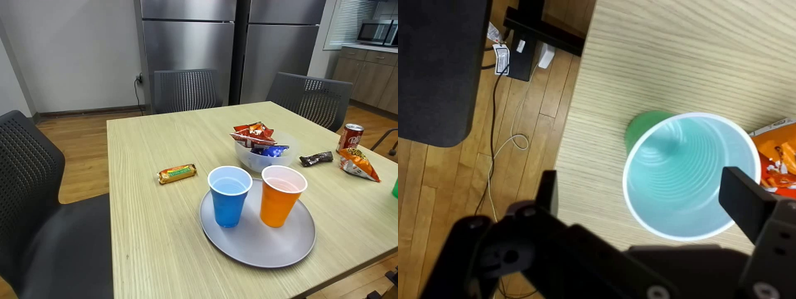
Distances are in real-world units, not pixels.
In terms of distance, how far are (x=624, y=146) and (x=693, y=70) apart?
0.103 metres

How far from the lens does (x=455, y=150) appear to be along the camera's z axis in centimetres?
110.4

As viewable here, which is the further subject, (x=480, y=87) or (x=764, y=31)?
(x=480, y=87)

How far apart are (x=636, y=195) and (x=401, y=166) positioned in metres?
1.161

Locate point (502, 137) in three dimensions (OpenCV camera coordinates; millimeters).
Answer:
(-358, -44, 1124)

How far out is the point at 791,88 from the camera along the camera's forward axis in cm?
32.0

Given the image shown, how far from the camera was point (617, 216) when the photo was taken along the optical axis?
1.157ft

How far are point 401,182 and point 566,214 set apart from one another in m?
1.056

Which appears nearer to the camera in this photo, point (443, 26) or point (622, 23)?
point (443, 26)

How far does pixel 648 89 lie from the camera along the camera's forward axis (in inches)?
12.29

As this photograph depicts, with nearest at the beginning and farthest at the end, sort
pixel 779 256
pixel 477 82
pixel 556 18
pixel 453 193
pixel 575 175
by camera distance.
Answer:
pixel 779 256
pixel 477 82
pixel 575 175
pixel 556 18
pixel 453 193

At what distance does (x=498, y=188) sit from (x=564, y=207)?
36.70 inches

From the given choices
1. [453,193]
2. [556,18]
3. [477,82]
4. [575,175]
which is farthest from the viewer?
[453,193]

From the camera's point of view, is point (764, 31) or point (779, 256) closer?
point (779, 256)

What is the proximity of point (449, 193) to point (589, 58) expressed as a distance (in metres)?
1.064

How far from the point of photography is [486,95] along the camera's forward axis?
105.1cm

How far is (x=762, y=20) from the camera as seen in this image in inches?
11.77

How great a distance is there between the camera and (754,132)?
0.314 m

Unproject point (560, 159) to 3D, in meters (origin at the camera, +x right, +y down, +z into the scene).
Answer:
(-0.040, 0.011, 0.329)

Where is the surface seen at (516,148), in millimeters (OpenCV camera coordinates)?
(-310, -2, 1158)

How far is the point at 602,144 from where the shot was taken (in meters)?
0.327

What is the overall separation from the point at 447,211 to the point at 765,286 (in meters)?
1.301

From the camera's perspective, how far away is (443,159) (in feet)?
3.644
